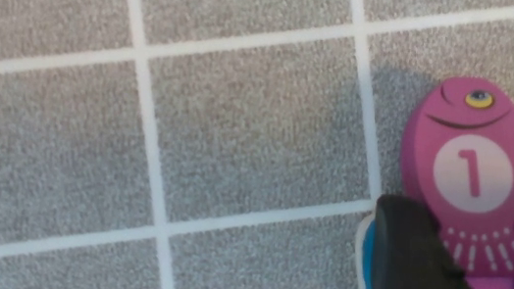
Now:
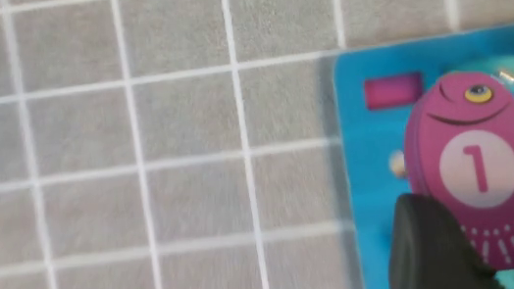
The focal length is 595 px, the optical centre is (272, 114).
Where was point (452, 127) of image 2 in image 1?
moved
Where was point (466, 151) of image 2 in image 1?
moved
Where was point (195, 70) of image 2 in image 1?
[79, 235]
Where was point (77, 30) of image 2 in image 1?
out of view
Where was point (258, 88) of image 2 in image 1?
[208, 274]
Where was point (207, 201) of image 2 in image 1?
out of view
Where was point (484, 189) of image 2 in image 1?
moved
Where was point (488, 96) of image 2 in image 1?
moved
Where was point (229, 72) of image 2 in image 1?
[149, 242]
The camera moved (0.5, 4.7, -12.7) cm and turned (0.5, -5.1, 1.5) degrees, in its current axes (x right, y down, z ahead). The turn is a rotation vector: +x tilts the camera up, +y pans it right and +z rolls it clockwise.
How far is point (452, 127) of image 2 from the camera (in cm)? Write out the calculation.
In image 1: it moved, so can't triangulate
Depth ~ 11.2 cm
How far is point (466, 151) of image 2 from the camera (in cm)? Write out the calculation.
In image 1: it moved, so can't triangulate
Depth ~ 11.0 cm
